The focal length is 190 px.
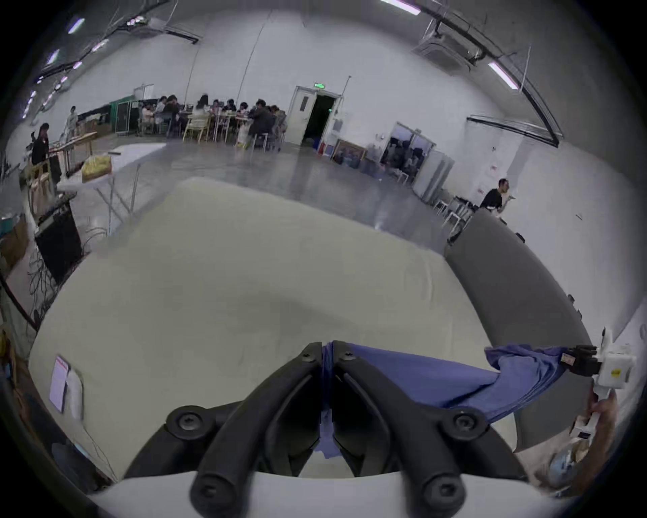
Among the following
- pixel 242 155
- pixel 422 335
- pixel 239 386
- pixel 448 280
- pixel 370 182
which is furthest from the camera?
pixel 370 182

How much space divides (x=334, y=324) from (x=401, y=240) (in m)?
0.921

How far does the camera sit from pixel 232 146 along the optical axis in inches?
147.38

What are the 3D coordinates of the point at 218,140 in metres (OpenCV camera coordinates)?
(-2.759, -3.107, 3.897)

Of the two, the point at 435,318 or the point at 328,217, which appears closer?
the point at 435,318

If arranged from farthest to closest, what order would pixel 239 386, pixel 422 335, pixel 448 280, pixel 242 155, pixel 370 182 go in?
pixel 370 182 > pixel 242 155 > pixel 448 280 > pixel 422 335 > pixel 239 386

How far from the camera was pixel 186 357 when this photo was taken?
1.165ft

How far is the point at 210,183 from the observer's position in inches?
40.49

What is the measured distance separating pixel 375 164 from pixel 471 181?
14.359 ft

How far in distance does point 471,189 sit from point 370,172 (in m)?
4.678

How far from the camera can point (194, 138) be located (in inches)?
141.12

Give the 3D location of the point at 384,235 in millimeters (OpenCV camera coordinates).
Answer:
(405, -158, 1231)

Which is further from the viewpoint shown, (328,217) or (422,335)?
(328,217)

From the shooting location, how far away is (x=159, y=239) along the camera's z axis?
0.578m

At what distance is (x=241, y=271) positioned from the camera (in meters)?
0.625

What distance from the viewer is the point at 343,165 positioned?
5585 mm

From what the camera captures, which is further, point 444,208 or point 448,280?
point 444,208

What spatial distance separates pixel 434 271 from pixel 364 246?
0.517 m

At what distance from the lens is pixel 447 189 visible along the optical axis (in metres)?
6.208

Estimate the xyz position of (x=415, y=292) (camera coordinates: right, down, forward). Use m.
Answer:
(0.449, 0.162, 0.866)

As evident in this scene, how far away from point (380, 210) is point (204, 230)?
309.6cm

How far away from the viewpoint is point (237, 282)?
1.926 ft

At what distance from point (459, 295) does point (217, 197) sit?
155.9 cm
